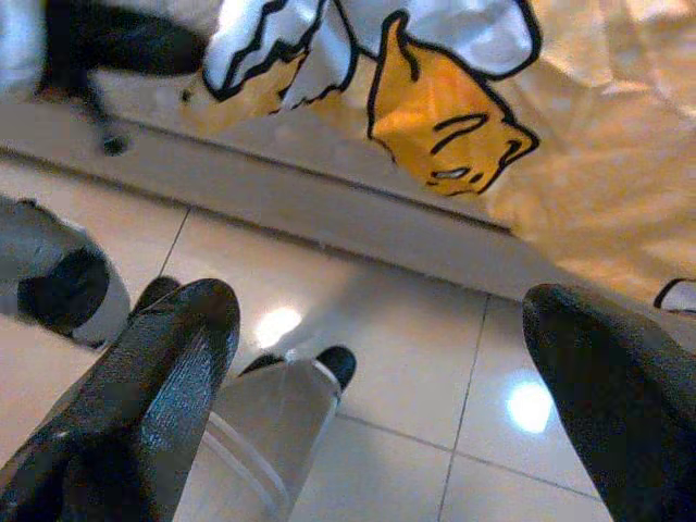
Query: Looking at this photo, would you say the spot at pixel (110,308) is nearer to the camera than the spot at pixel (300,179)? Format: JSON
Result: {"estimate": true}
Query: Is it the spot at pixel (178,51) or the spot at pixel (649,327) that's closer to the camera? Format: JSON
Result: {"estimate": "spot at pixel (649,327)"}
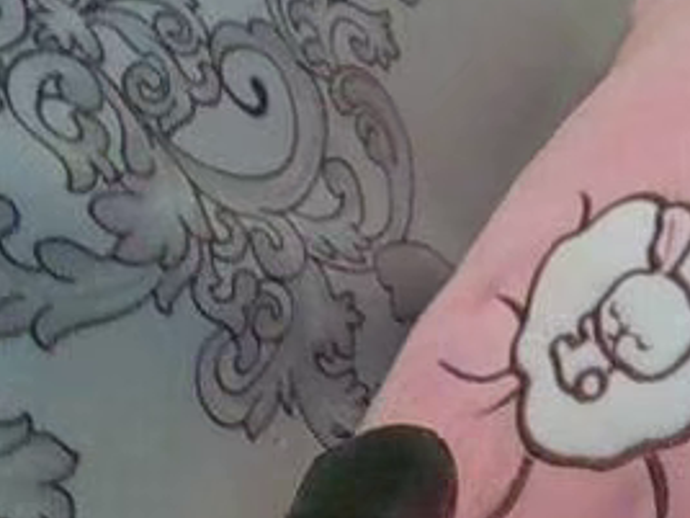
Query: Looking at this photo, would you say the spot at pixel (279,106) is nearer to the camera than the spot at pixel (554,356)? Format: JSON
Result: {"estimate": false}
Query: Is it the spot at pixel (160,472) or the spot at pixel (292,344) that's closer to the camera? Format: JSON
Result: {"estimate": "spot at pixel (160,472)"}
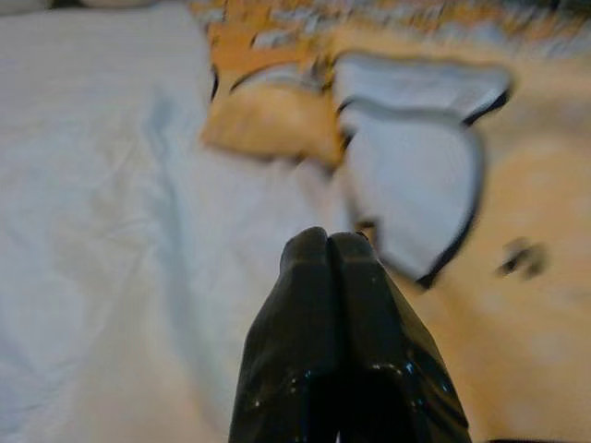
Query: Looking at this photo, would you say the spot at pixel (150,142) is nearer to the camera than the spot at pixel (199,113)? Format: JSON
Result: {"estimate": true}
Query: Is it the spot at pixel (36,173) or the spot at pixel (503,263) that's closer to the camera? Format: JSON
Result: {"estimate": "spot at pixel (503,263)"}
